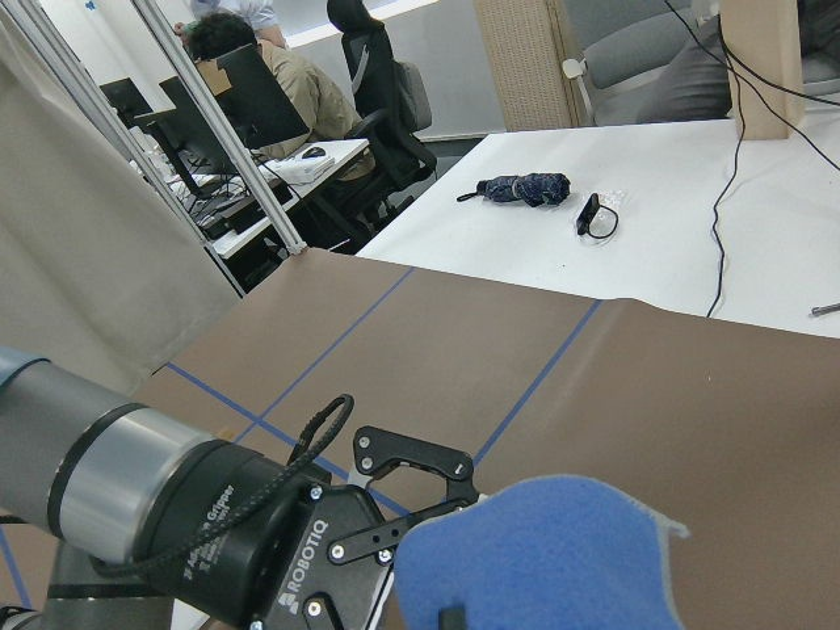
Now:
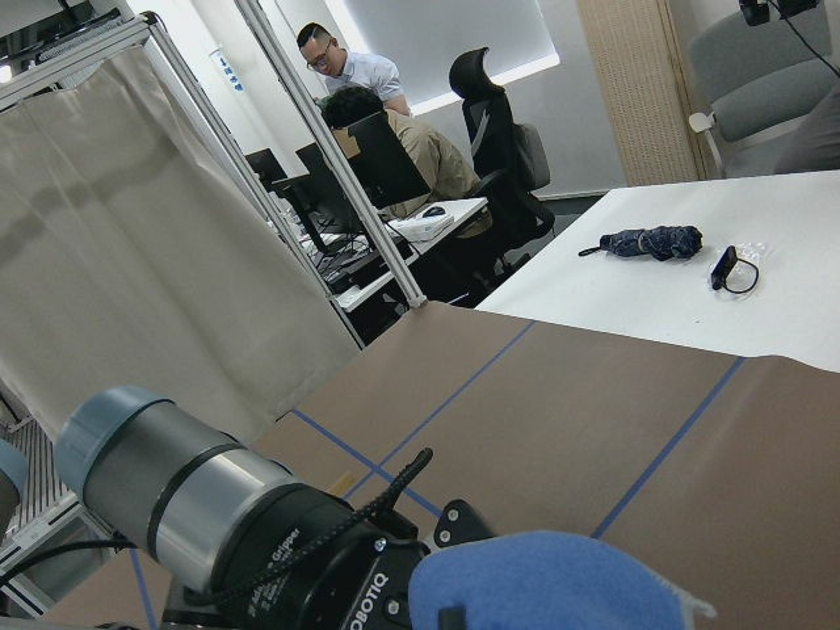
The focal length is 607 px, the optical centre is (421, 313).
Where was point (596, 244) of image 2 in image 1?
[473, 190]
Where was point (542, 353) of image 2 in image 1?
[421, 300]
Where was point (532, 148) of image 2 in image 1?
[413, 88]
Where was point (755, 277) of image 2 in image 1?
[615, 223]
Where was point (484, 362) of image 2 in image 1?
[365, 310]
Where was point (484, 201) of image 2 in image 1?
[366, 142]
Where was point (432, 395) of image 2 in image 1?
[313, 344]
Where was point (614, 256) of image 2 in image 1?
[490, 202]
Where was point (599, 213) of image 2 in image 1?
[477, 157]
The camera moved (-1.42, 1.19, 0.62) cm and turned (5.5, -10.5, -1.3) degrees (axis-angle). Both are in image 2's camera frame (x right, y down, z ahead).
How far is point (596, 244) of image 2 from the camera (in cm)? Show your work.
Same point in image 1: (473, 190)
Lens distortion: small
Corrected for the turn = (473, 190) rotated by (-5.5, 10.5, 1.3) degrees = (589, 249)
Parallax in x = 589 − 596 = -7 px, too small to triangulate
Depth ≈ 149.8 cm
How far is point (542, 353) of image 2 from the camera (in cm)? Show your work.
Same point in image 1: (421, 300)
Lens distortion: small
Corrected for the turn = (421, 300) rotated by (-5.5, 10.5, 1.3) degrees = (533, 360)
Parallax in x = 533 − 542 = -9 px, too small to triangulate
Depth ≈ 103.0 cm
